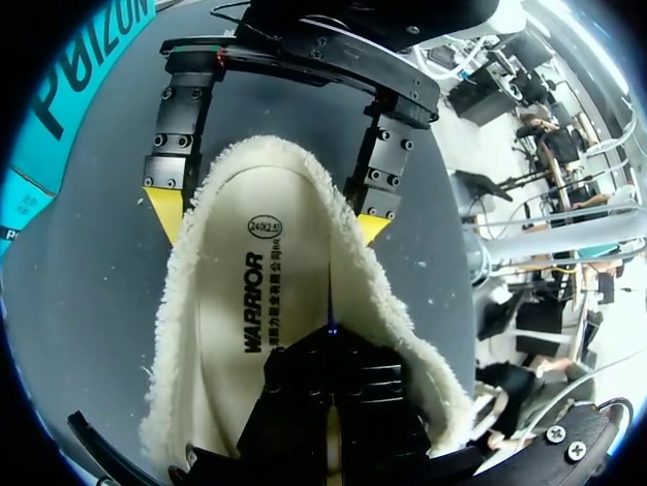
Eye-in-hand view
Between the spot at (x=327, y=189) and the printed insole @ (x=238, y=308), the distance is 7.2 cm.
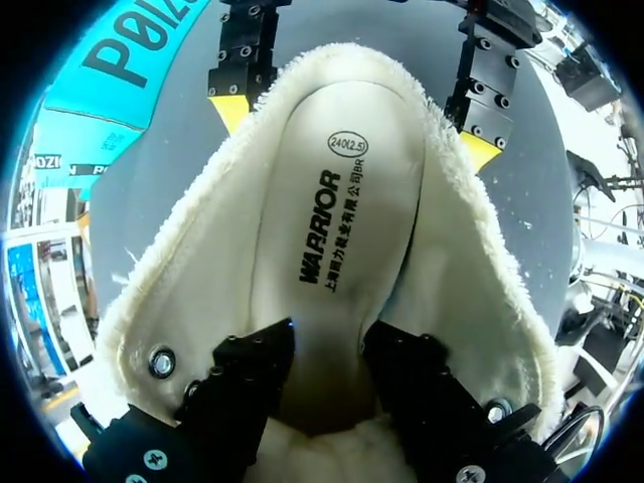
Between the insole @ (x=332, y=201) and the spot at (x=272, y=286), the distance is 4.9 cm.
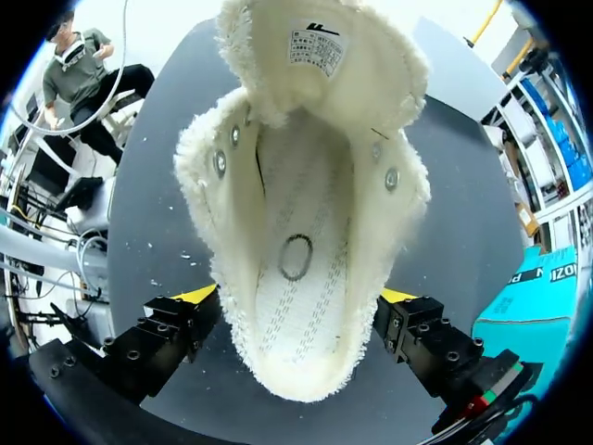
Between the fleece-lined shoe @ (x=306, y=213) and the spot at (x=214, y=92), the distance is 18.8 cm.
